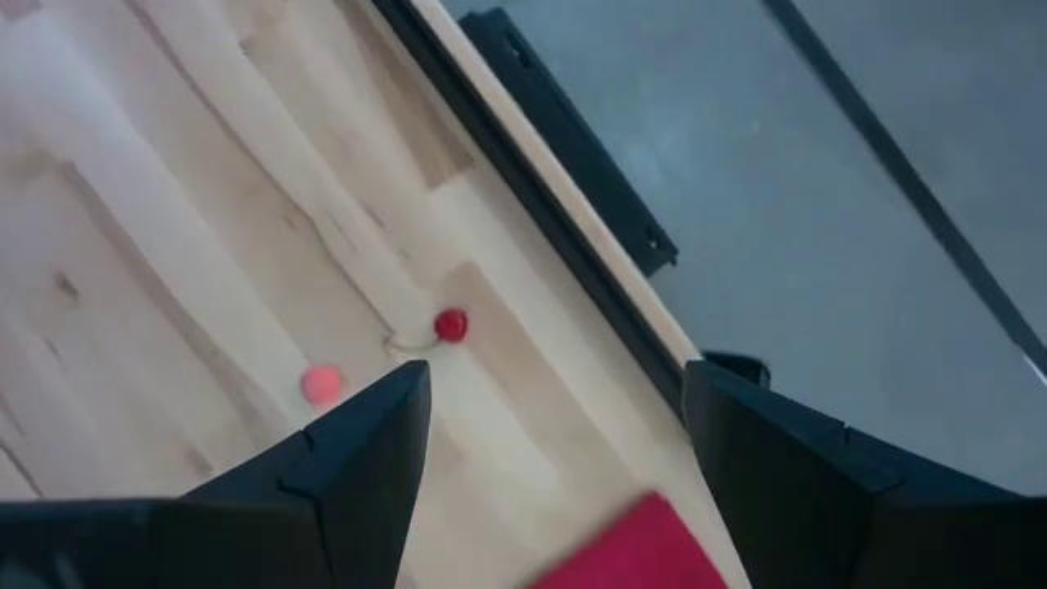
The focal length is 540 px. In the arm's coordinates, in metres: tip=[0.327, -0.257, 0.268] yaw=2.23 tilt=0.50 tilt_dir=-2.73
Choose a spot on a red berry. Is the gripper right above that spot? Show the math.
Red berry: at (450, 324)
Spot straight below the gripper: (484, 365)
Error right in the image ≈ -0.024 m
Error up in the image ≈ 0.028 m
Image right, in the arm's axes = (cos(yaw), sin(yaw)) = (cos(2.23), sin(2.23)) = (-0.612, 0.790)
Image up, in the arm's axes = (-sin(yaw), cos(yaw)) = (-0.790, -0.612)
Move = error right × image right + error up × image up = -0.024 × (-0.612, 0.790) + 0.028 × (-0.790, -0.612) = (-0.007, -0.036) m
New position = tip + move = (0.327, -0.257) + (-0.007, -0.036) = (0.320, -0.293) m
Distance to move = √((-0.007)² + (-0.036)²) = 0.037 m
Lined up (within 0.02 m)? 0.037 ≥ 0.02, so no
